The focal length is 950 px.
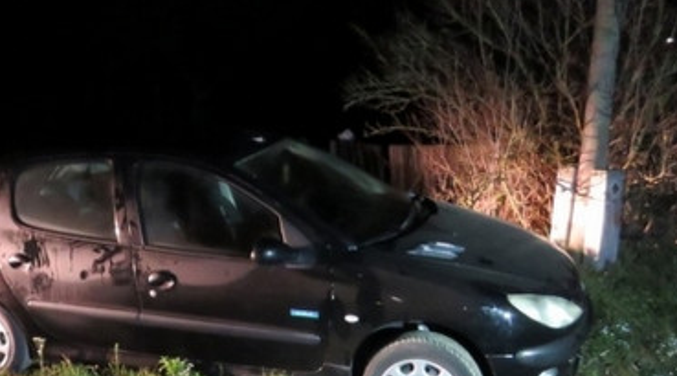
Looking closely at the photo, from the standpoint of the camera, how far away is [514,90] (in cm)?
920

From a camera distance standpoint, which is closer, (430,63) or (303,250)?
(303,250)

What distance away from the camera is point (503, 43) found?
950cm

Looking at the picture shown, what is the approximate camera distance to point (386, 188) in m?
6.16

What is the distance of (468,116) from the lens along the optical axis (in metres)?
9.44

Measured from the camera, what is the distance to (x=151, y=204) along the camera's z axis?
17.1 feet

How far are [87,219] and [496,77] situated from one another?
16.9 feet

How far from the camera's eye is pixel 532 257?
536cm

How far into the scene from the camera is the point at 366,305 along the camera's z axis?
4.91 m

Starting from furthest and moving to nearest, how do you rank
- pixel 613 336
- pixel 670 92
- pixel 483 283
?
1. pixel 670 92
2. pixel 613 336
3. pixel 483 283

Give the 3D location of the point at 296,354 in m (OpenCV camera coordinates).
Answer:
(-0.23, 0.88, 5.03)

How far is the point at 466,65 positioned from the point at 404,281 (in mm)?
5061

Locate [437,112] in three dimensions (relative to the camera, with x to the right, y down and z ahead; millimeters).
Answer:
(976, -757, 9705)

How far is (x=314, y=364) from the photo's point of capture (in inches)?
198

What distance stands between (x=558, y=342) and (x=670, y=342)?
206cm

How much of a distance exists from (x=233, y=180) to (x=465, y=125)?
4.76m

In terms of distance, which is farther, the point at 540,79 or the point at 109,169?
the point at 540,79

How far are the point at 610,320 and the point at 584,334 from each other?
1.78 metres

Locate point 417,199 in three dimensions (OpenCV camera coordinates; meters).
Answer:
(0.48, 0.07, 6.02)

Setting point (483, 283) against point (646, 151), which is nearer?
point (483, 283)

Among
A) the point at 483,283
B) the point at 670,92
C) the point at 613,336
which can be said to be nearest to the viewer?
the point at 483,283

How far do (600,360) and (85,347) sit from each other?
321 cm

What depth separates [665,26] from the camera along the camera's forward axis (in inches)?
356
